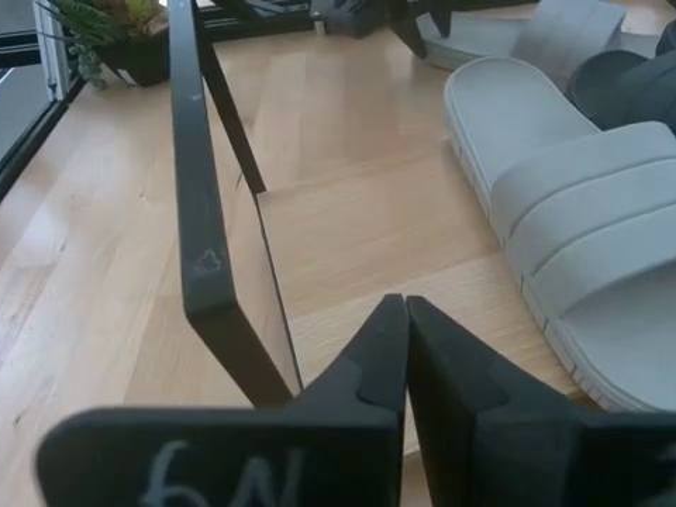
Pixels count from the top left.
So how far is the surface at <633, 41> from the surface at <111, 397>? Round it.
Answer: about 0.52m
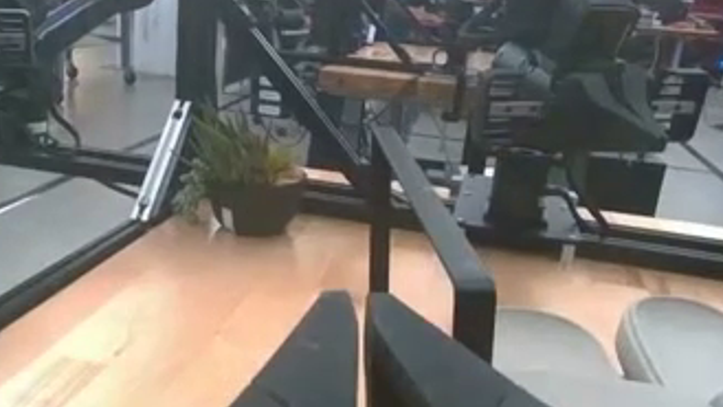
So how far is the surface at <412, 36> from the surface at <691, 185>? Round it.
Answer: about 2.31m
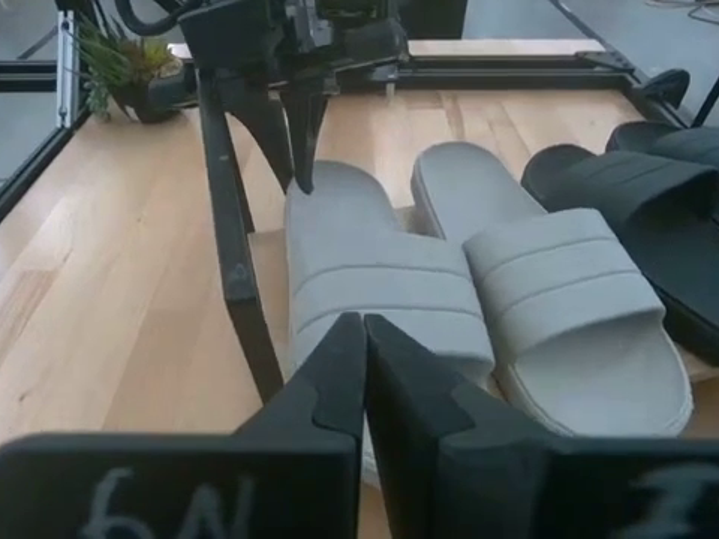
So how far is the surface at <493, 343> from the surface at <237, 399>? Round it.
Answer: about 0.17m
